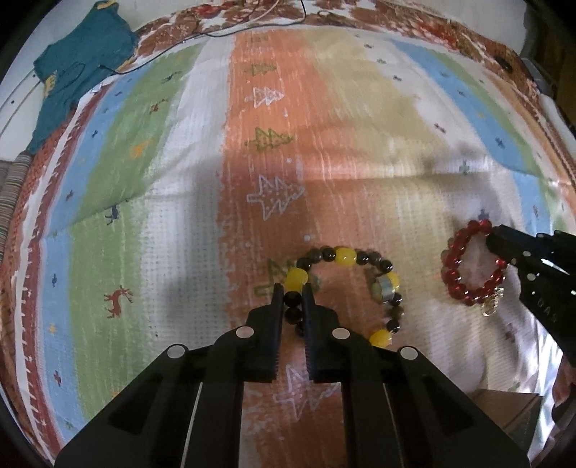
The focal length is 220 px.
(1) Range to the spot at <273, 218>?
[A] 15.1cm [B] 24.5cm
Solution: A
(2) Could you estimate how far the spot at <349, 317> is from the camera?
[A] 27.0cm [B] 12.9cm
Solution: B
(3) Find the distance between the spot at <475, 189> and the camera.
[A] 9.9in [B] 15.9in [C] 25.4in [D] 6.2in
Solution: D
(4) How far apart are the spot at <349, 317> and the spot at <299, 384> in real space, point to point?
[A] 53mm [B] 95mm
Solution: A
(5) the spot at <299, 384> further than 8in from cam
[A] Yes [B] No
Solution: B
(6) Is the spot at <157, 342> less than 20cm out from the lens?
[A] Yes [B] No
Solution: A
